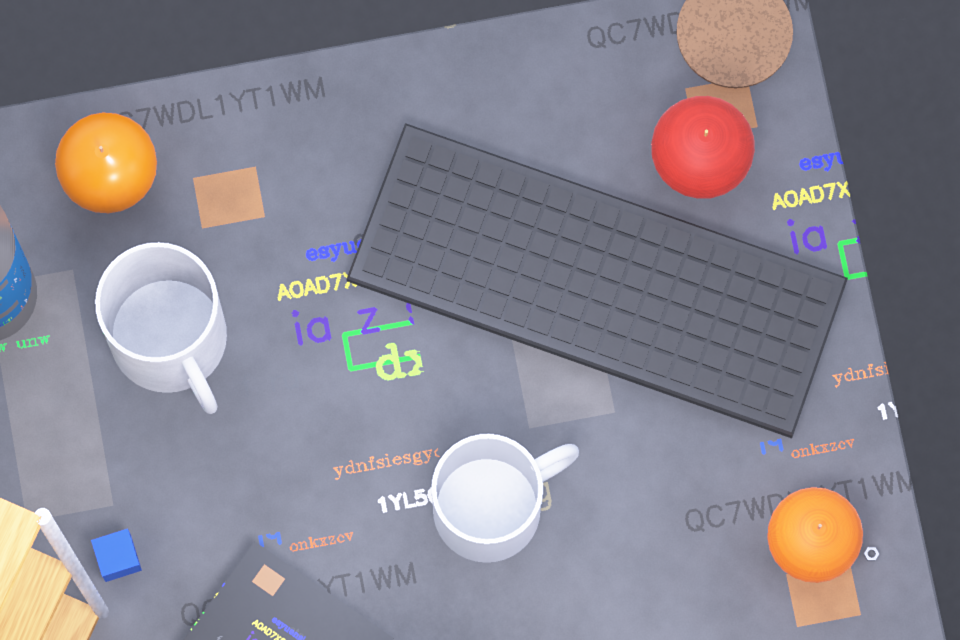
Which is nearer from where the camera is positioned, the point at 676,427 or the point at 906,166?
the point at 676,427

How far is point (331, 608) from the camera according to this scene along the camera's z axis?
2941 millimetres

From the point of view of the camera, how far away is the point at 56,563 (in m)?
2.750

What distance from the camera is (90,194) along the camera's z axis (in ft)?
9.756

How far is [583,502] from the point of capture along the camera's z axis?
2.982 metres

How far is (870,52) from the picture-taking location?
3.806 m

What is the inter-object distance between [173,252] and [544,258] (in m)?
0.289

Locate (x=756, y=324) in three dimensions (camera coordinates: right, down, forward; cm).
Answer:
(20.9, 0.3, 299.4)

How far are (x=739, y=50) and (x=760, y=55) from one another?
1.7 centimetres

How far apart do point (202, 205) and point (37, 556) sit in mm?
388

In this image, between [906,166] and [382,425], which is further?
[906,166]

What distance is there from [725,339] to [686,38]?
0.794ft

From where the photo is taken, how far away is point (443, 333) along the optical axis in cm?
300.9

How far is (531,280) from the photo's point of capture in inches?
118.27

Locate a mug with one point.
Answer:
(163, 319)

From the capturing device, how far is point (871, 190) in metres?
3.776

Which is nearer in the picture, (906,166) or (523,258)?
(523,258)

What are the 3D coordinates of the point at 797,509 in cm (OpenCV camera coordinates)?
(23.4, 14.0, 292.0)
